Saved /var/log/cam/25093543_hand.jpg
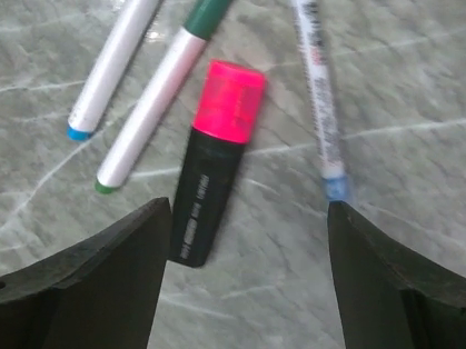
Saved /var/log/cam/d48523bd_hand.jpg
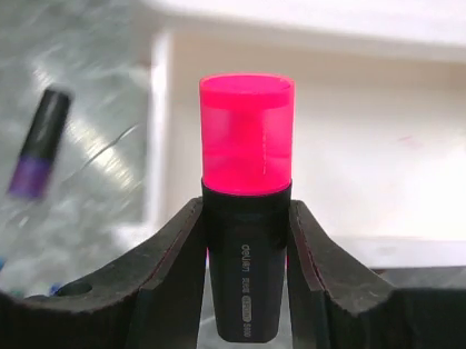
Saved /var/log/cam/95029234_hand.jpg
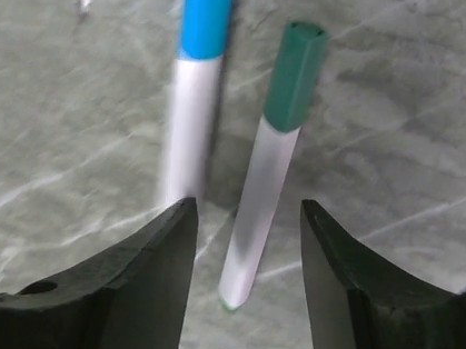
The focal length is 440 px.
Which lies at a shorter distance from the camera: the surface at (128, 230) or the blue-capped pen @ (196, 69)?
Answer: the blue-capped pen @ (196, 69)
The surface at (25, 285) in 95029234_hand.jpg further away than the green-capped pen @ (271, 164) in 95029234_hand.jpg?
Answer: yes
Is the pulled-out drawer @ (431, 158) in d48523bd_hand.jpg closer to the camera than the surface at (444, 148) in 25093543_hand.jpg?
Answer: no
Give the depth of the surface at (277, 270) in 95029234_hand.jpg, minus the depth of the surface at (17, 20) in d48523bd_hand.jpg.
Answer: -24.7 cm
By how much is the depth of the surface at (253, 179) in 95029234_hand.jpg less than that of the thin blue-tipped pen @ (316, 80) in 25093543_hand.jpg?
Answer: 4.2 cm
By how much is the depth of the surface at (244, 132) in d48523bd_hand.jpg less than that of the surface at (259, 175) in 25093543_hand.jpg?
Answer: 10.4 cm
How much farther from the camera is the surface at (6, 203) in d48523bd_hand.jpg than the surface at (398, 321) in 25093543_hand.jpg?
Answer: 33.1 cm
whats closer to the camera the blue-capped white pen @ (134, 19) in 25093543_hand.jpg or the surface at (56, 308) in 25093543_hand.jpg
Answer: the surface at (56, 308) in 25093543_hand.jpg
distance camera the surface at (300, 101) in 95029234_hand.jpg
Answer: 12.7 cm
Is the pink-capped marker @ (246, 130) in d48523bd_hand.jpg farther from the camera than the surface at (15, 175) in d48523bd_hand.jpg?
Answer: no
